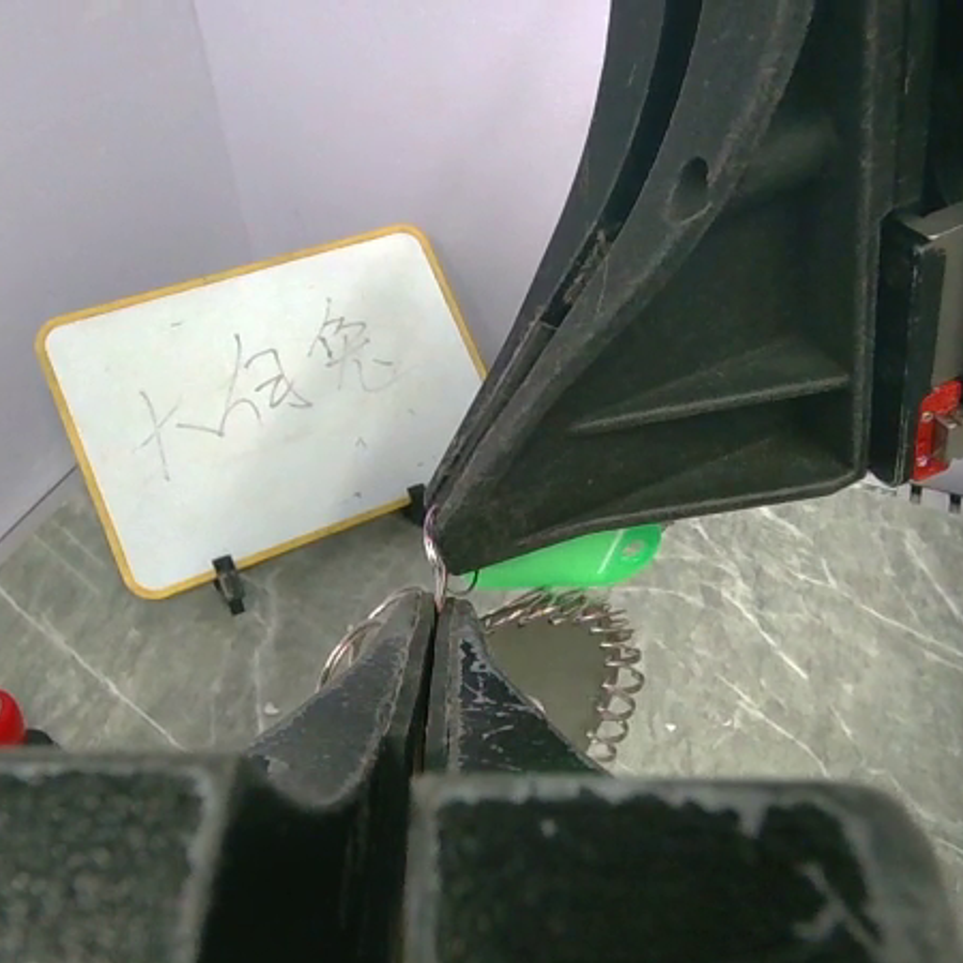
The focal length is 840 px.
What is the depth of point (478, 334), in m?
0.78
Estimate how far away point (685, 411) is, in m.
0.15
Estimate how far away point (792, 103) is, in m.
0.12
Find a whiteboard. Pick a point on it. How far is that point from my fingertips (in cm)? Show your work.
Where the fingertips would meet: at (482, 625), depth ≈ 14.9 cm
Whiteboard: at (260, 407), depth ≈ 60.8 cm
Forward = object depth - fingertip depth = 60.8 - 14.9 = 45.9 cm
Right of the fingertips ≈ -15.7 cm
Down from the fingertips ≈ -10.0 cm
Distance = √(forward² + right² + down²) = √(45.9² + (-15.7)² + (-10.0)²) = 49.5 cm
